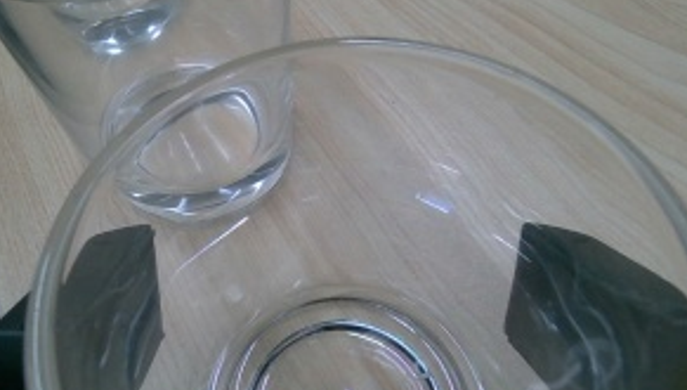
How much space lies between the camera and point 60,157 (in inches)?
6.66

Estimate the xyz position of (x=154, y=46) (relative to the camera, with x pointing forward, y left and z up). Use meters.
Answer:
(0.104, 0.039, 0.031)

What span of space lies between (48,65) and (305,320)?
0.088 metres

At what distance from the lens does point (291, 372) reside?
0.428 ft

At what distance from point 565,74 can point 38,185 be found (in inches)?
7.50

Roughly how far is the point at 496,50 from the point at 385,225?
93 millimetres

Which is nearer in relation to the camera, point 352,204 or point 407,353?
point 407,353

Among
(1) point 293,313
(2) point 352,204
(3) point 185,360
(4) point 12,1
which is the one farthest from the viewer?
(2) point 352,204

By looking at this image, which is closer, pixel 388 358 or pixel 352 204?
pixel 388 358

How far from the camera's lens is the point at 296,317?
0.139 m

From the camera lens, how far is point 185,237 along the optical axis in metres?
0.140

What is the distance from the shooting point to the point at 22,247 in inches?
5.85

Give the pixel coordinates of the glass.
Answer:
(383, 289)

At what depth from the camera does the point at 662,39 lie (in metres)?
0.211

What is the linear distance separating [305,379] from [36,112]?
5.52 inches

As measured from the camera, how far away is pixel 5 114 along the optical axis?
0.590 feet

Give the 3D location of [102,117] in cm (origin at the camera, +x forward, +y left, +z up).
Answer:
(11.5, 5.6, 1.8)

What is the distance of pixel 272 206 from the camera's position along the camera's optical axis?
0.158 metres
